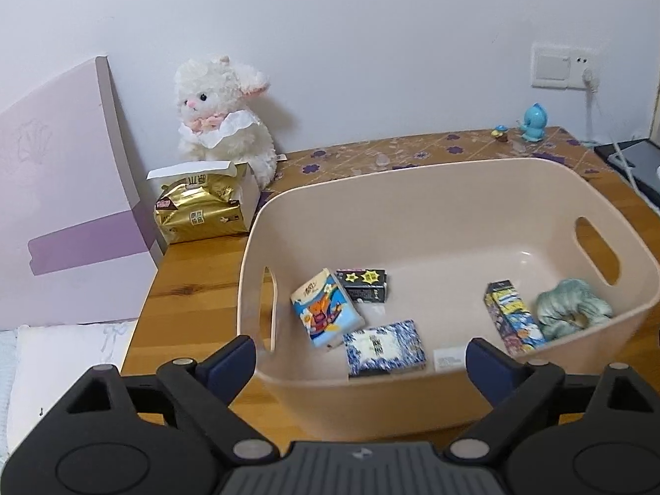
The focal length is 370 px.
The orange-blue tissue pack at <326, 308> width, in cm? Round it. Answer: About 5 cm
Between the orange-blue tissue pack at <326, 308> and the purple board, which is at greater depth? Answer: The purple board
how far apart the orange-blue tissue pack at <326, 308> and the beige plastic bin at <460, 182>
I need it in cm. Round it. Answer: About 17 cm
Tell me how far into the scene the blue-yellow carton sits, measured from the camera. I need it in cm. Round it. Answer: About 30 cm
